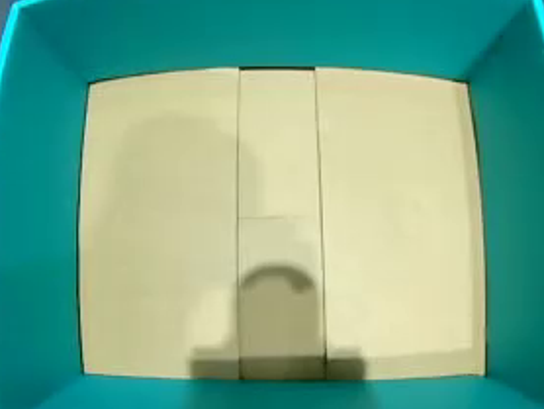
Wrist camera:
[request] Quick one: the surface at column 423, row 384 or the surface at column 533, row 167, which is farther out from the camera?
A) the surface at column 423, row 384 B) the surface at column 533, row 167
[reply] A)
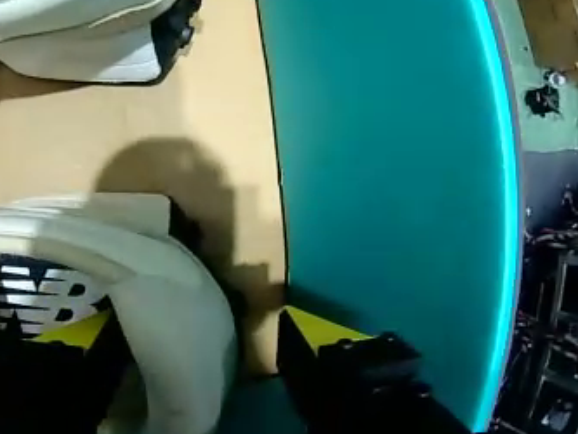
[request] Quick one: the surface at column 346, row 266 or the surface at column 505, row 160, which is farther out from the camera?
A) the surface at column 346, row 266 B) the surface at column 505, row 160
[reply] A)
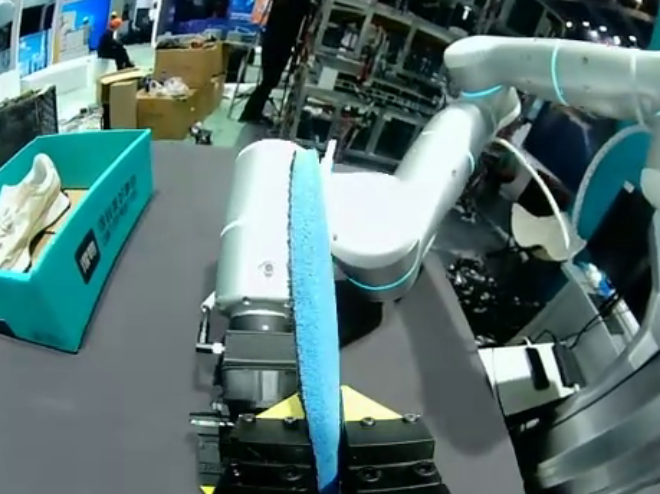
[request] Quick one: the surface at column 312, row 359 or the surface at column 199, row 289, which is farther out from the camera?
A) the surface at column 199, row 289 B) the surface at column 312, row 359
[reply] A)
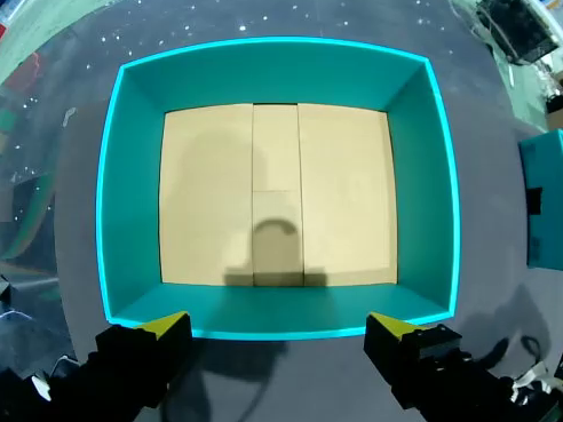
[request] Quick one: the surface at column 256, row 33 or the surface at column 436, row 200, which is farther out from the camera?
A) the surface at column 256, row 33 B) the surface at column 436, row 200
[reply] A)
